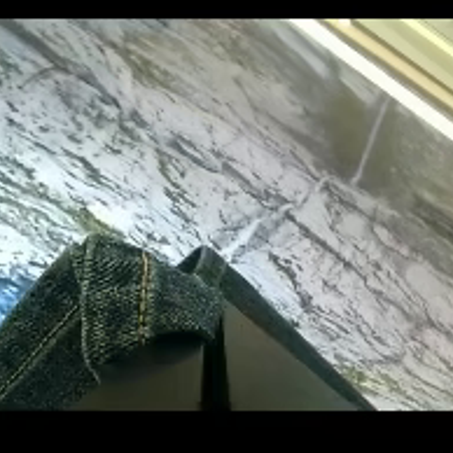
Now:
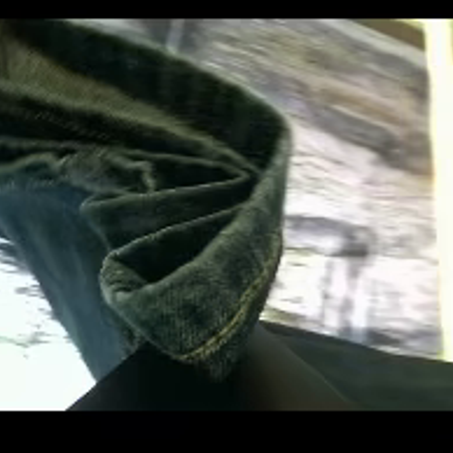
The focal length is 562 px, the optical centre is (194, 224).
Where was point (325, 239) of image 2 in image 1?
out of view
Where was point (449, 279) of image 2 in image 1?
out of view
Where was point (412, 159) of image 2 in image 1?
out of view
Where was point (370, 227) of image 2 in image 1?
out of view
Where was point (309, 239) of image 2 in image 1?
out of view
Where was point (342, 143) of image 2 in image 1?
out of view
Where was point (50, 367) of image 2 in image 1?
out of view
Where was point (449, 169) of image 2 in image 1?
out of view
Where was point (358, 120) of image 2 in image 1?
out of view
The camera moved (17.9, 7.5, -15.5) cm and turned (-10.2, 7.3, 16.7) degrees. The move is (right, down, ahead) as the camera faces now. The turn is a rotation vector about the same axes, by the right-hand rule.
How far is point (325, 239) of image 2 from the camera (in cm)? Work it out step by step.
In image 1: out of view, so can't triangulate
Depth by eye ≈ 59.2 cm
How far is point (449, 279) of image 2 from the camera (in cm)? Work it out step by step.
In image 1: out of view, so can't triangulate
Depth by eye ≈ 61.0 cm
